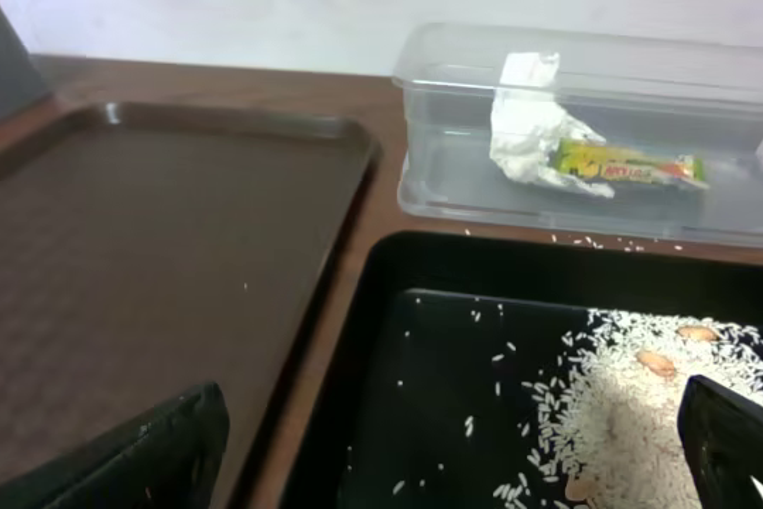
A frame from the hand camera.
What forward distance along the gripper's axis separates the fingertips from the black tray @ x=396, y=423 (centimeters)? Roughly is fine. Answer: 10
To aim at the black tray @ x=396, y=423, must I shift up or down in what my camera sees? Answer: down
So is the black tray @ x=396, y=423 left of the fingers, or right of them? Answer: left
